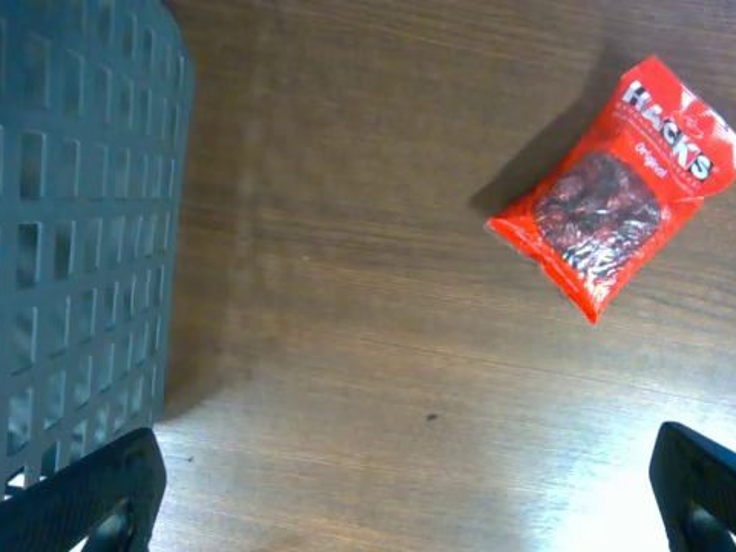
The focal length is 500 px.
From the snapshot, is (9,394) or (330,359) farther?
(330,359)

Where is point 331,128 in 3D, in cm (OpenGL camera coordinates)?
(-2.7, 11.3, -38.3)

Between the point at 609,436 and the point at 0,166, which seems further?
the point at 609,436

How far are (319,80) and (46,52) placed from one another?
7.88 inches

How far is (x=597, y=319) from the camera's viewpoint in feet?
1.248

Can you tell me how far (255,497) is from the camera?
1.405 ft

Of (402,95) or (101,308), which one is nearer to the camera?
(101,308)

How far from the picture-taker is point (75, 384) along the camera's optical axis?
27.6cm

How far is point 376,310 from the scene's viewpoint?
15.64 inches

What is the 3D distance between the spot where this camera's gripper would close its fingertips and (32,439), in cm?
22.5

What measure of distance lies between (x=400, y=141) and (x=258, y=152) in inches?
4.32

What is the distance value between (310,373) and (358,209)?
138 millimetres

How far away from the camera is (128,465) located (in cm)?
8.7

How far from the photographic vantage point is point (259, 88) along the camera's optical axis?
0.384m

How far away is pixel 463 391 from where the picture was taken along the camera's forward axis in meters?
0.399

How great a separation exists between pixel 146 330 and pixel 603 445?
364mm

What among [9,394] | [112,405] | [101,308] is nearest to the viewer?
[9,394]

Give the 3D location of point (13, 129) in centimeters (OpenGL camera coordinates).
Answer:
(-13.5, 5.6, -20.0)

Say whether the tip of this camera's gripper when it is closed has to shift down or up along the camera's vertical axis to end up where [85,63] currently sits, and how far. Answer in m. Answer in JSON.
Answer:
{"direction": "up", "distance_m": 0.131}

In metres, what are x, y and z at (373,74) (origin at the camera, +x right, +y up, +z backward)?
(0.004, 0.151, -0.374)

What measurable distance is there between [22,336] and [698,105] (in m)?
0.419

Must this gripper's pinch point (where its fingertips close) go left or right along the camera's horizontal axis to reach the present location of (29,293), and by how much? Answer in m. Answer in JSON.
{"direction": "left", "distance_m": 0.153}

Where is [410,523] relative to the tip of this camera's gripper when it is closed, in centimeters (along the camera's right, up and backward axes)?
(2.9, -17.6, -32.3)

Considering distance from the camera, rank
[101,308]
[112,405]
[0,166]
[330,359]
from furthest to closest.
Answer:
[330,359], [112,405], [101,308], [0,166]

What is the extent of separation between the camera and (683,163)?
0.333 meters

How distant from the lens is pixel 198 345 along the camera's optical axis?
0.415 metres

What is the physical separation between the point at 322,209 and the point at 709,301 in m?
0.313
